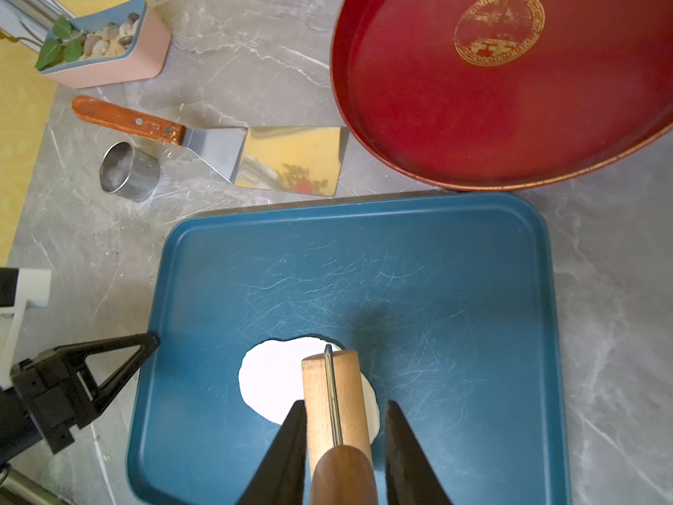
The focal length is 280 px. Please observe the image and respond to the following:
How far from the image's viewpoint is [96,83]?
1.628 feet

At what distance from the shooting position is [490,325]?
0.689 feet

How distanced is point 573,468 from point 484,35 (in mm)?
324

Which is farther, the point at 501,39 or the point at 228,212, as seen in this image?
the point at 228,212

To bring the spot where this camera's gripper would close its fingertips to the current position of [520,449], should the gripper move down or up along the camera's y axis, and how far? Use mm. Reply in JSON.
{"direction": "down", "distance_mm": 74}

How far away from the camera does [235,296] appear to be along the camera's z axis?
11.86 inches

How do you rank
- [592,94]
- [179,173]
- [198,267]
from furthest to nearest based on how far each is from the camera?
[179,173]
[198,267]
[592,94]

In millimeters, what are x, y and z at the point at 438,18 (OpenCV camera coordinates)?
(100, -213, 277)

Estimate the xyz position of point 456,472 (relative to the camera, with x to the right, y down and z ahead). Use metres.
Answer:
(0.085, 0.147, 0.201)

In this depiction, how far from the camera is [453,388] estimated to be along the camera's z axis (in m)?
0.210

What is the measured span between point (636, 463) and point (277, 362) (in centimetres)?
25.8

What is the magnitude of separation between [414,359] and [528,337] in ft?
0.267

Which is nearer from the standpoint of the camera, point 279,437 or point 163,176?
point 279,437

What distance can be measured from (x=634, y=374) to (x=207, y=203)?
1.341 feet

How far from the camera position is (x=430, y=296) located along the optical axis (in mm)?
229

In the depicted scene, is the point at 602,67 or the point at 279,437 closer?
the point at 279,437

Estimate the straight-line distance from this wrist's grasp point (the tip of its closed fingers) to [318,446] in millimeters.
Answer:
15

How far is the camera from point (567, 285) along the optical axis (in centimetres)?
20.0

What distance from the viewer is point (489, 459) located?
195mm

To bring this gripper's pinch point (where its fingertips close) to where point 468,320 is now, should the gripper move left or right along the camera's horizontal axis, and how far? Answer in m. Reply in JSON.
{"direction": "right", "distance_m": 0.099}

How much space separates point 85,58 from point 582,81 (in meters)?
0.679

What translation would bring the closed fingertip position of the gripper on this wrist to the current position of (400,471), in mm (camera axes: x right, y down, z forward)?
(12, -5, -32)

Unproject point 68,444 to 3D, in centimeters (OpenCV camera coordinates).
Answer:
(-21.5, 14.4, 23.0)

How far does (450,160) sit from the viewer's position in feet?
0.808

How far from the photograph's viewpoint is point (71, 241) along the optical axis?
1.460ft

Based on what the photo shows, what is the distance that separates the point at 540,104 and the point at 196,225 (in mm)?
361

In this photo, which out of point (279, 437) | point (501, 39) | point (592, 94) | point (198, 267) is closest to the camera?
point (279, 437)
